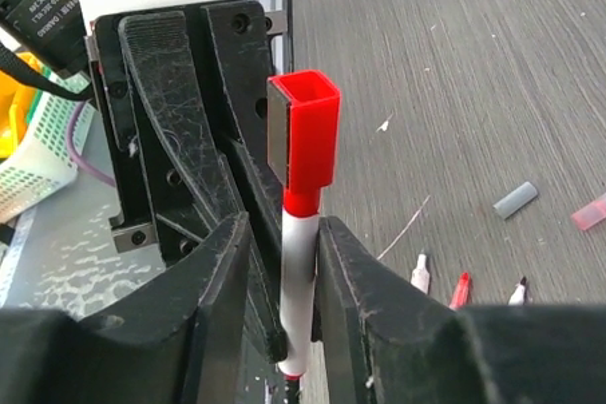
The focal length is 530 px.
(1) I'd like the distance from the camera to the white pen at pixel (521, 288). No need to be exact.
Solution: About 34 cm.
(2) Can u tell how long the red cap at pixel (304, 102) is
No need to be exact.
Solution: Roughly 3 cm at its longest.
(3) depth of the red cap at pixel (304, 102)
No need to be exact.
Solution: Its depth is about 10 cm.
